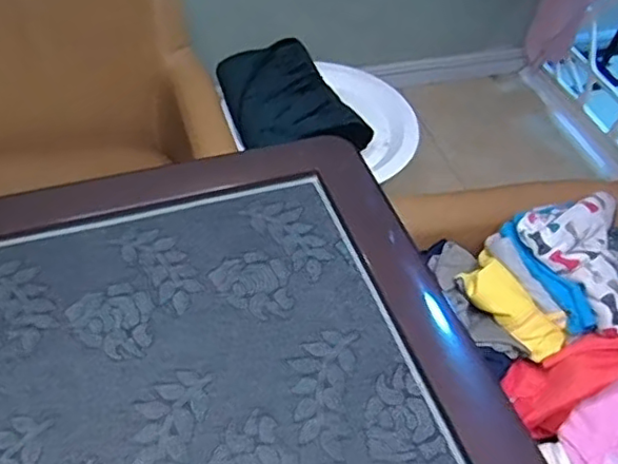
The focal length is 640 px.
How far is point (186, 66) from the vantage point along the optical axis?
1.170 metres

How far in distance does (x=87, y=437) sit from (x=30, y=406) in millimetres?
73

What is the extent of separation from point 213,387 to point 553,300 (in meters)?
0.548

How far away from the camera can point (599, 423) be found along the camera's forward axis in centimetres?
86.3

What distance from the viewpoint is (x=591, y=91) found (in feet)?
6.895

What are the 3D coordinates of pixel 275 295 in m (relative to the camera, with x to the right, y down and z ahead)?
(-0.041, 0.076, 0.775)

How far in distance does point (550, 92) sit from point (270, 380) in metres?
1.931

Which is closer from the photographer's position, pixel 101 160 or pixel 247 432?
pixel 247 432

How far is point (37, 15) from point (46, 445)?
0.836 m

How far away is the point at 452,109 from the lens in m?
2.082

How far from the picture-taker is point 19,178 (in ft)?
4.148

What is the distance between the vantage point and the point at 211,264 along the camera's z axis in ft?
2.608

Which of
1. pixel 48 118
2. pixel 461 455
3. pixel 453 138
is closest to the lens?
pixel 461 455

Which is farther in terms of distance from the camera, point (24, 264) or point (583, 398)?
point (583, 398)

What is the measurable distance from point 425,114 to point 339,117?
0.998m

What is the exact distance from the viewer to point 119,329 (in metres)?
0.729

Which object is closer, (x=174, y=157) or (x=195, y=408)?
(x=195, y=408)

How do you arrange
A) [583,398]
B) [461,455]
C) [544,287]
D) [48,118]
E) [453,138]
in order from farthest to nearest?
[453,138], [48,118], [544,287], [583,398], [461,455]

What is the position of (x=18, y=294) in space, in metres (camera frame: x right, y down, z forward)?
(-0.341, 0.073, 0.751)

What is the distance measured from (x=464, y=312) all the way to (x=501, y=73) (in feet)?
5.098

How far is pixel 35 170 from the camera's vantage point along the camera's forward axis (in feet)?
4.197

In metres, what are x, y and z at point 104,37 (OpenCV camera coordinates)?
(-0.394, -0.376, 1.219)

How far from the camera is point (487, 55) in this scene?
87.13 inches
